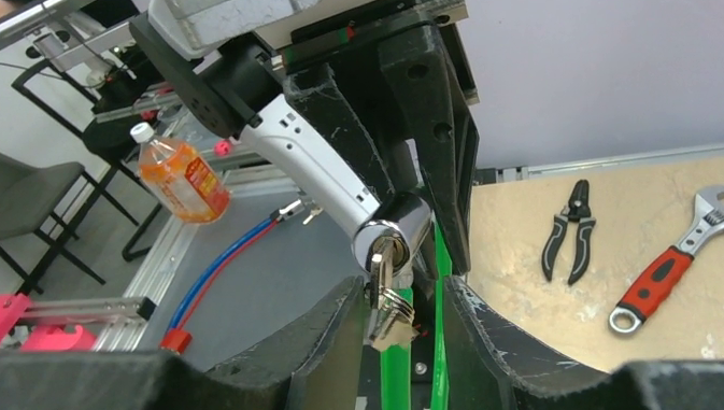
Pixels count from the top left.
From the viewpoint of this photo, the point at (564,274) is 22.2 in away.
From the lens, the point at (201,353) is about 26.9 in away.
Seen from the camera, the point at (630,74) lies at a depth of 24.1 in.
The range from the camera to the point at (172,1) is 5.2 in.
Comparing the point at (396,94) with the point at (147,111), the object at greater depth is the point at (147,111).
